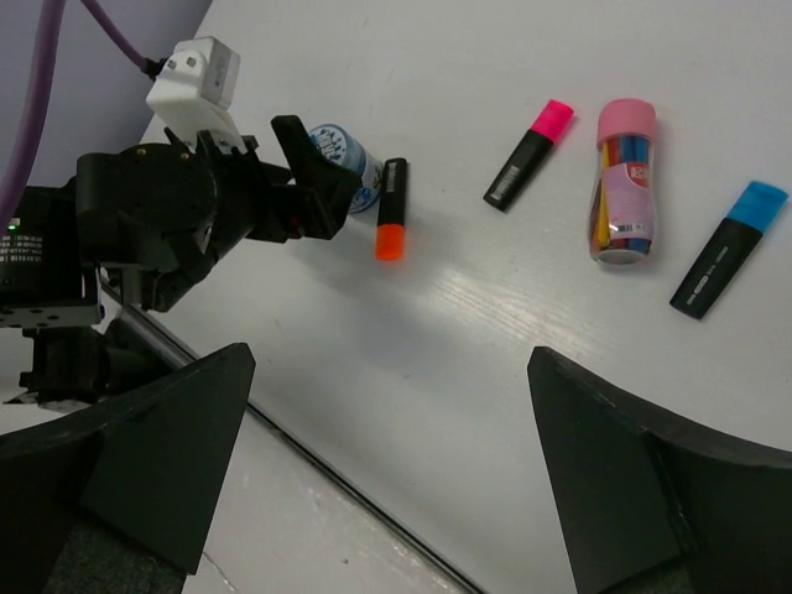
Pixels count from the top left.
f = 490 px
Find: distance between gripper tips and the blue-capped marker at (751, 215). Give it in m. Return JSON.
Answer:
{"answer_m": 0.318}
